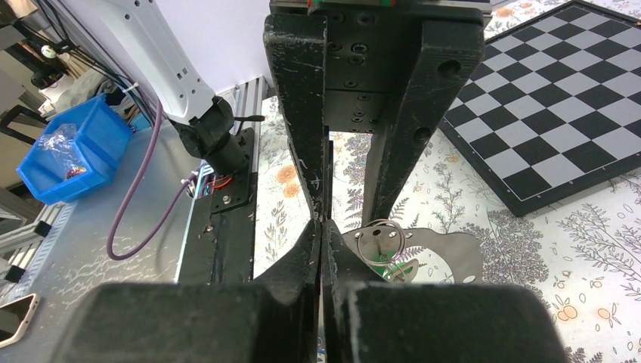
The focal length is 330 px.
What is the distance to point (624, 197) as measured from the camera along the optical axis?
335 mm

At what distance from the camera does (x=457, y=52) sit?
0.11m

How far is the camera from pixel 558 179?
351 millimetres

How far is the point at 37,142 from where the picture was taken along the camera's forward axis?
0.71 meters

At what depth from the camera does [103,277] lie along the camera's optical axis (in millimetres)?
540

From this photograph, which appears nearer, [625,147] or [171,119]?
[625,147]

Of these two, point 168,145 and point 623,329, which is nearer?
point 623,329

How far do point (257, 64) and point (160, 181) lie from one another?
0.35 m

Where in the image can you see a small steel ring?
[380,240]

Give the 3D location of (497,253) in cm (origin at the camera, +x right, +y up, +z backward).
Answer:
(18.4, -7.3, -34.4)

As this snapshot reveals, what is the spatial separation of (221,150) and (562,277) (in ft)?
1.58

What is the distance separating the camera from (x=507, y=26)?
0.59m

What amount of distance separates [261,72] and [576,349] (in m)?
0.77

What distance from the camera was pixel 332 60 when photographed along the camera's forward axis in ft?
0.44

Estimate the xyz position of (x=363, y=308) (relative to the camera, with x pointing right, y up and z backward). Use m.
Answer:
(0.004, -0.012, -0.032)

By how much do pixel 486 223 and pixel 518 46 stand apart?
322 millimetres

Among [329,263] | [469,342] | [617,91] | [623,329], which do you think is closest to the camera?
[469,342]

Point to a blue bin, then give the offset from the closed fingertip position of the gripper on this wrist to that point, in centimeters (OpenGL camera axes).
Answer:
(69, 155), offset (-56.3, 8.4, -56.7)

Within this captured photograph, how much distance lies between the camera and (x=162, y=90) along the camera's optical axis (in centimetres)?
43.1
